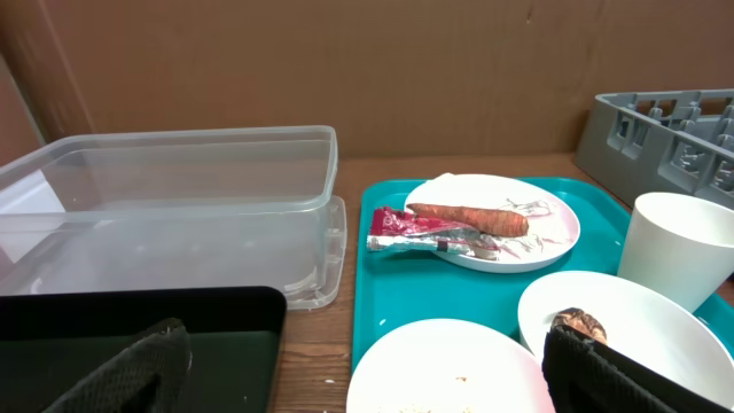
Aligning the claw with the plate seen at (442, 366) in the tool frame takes 48 mm right and 123 mm down.
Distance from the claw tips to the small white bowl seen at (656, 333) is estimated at 267 mm.
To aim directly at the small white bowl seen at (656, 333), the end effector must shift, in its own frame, down.
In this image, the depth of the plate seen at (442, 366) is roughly 237 mm.
